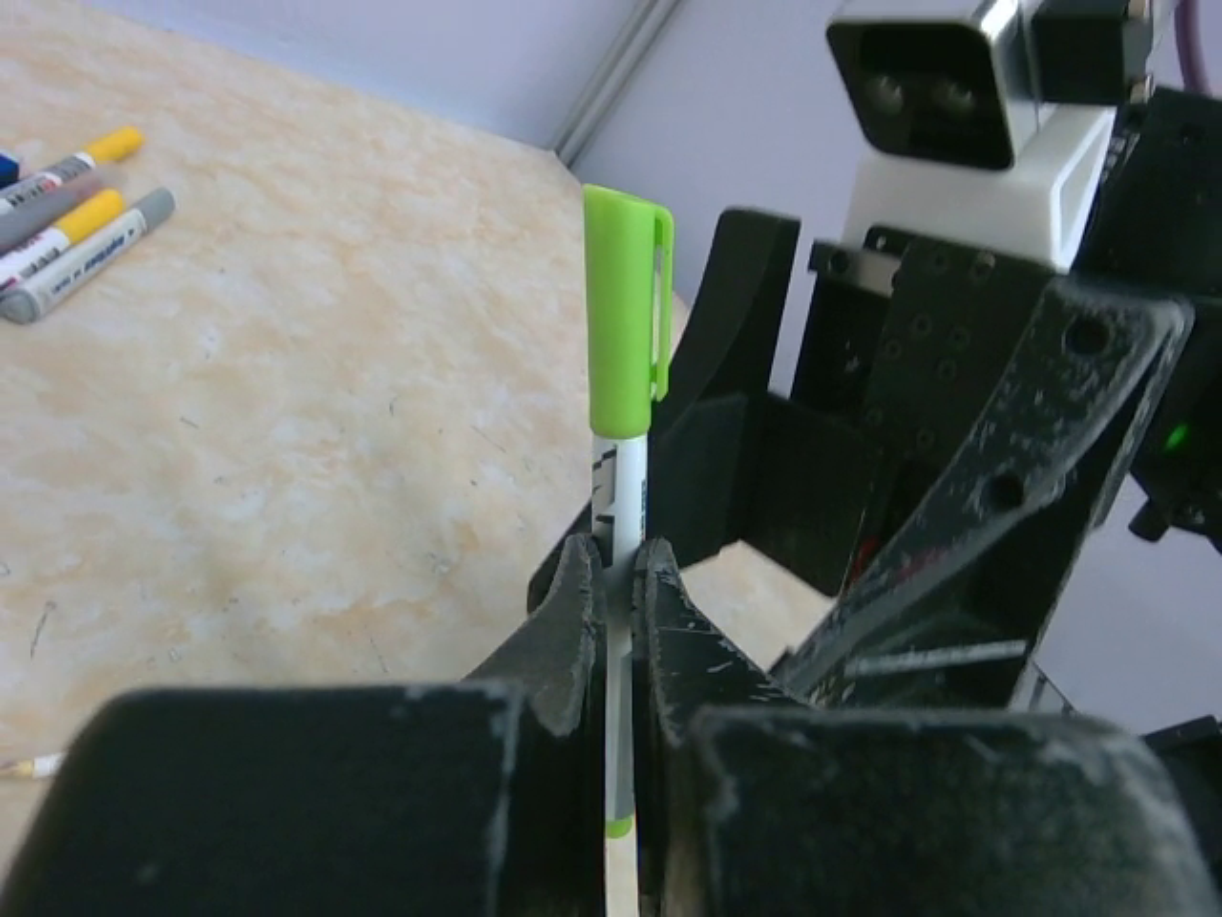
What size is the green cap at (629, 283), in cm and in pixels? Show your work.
Real span ≈ 4.0 cm
Opposite edges: (629, 195), (629, 438)
Span in the image = 438 − 195 = 243 px
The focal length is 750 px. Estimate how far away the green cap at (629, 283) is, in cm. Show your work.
Depth = focal length × real span / span in the image = 750 × 4.0 / 243 = 12.3 cm
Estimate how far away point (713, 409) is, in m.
0.201
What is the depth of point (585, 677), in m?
0.081
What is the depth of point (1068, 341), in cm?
14.2
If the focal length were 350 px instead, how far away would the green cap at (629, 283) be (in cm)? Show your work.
Depth = focal length × real span / span in the image = 350 × 4.0 / 243 = 5.8 cm
